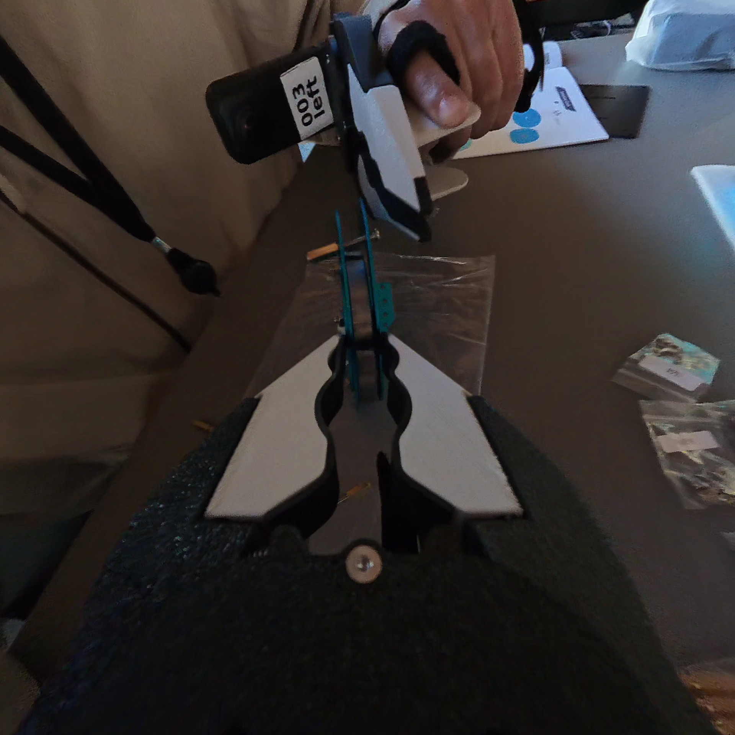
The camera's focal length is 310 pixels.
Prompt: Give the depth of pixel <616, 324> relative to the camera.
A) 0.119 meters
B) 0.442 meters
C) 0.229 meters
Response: C)

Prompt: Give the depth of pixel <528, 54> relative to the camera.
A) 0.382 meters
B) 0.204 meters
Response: B)

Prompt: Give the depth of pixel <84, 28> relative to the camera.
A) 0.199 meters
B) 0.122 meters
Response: A)

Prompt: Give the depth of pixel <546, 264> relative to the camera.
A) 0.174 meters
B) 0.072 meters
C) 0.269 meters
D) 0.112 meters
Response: C)

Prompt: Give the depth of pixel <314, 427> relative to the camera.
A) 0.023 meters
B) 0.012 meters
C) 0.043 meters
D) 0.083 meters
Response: D)

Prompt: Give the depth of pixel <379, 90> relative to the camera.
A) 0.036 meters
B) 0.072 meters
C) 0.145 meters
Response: C)

